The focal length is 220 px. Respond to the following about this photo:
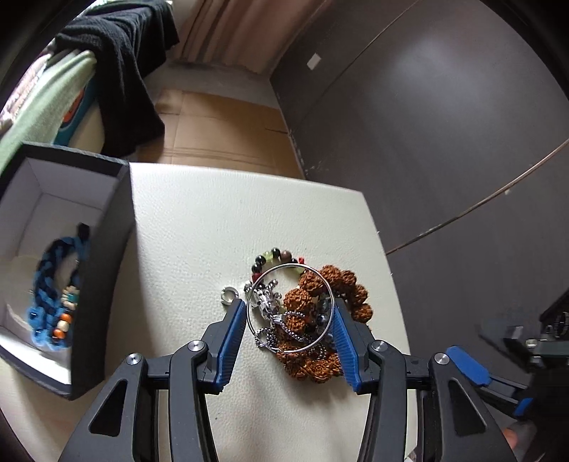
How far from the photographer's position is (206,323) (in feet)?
0.43

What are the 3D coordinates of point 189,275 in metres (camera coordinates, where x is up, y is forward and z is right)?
(-0.019, 0.138, -0.066)

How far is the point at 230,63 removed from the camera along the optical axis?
0.99 metres

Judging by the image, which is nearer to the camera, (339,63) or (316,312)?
(316,312)

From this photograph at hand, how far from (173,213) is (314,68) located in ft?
3.72

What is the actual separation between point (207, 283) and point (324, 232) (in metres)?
0.12

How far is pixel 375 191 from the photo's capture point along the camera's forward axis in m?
0.63

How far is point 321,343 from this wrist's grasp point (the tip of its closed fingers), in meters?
0.05

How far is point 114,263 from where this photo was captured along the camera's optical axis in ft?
0.33

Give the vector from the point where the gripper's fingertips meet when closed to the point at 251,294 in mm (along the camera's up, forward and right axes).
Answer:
(1, 21, -24)

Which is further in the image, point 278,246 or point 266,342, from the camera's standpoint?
point 278,246

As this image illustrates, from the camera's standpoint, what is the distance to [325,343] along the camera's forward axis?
150mm

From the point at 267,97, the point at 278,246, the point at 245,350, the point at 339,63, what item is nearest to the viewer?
the point at 245,350

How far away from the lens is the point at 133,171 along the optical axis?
0.14 m

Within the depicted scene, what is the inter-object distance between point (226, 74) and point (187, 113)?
1.800 feet

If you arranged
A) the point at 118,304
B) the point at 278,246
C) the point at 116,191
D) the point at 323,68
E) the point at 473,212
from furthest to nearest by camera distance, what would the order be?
the point at 323,68 → the point at 473,212 → the point at 278,246 → the point at 118,304 → the point at 116,191

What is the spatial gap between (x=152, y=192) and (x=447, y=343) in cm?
66.1

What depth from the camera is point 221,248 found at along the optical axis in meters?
0.16

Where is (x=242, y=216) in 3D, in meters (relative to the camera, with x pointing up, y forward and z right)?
(0.025, 0.176, -0.036)

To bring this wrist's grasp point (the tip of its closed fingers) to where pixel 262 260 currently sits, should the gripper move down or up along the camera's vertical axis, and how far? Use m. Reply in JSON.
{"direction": "up", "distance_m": 0.025}

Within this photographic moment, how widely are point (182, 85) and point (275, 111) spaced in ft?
1.78

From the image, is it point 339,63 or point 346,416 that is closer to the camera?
point 346,416

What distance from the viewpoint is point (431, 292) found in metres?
0.48

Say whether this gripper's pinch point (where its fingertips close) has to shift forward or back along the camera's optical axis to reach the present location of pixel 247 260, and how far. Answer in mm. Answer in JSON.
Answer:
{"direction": "forward", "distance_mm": 34}

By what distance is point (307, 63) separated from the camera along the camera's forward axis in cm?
87.2

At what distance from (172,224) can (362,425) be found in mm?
242

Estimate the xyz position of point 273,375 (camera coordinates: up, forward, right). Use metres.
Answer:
(-0.092, 0.137, -0.009)
